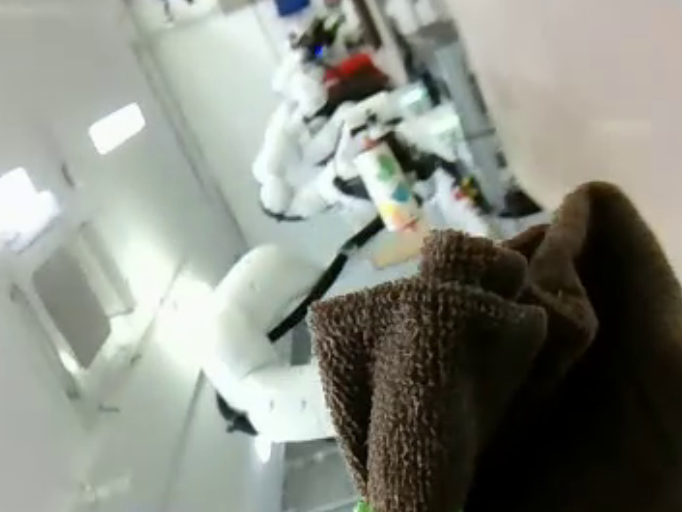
* **closest to lens, the spot at (317,483) or the spot at (586,472):** spot at (586,472)
* **depth excess of the spot at (240,113) over the cloth seen at (570,414) (cm):** 629
* **lens-to-spot at (165,304) distance (cm):** 426
* **estimated depth of the spot at (416,74) (cm):** 269
* **depth reading for the spot at (453,312) (cm):** 12
* **depth reading for the spot at (354,387) (cm):** 13
* **the spot at (240,113) to the spot at (317,483) straight line (cm):** 353
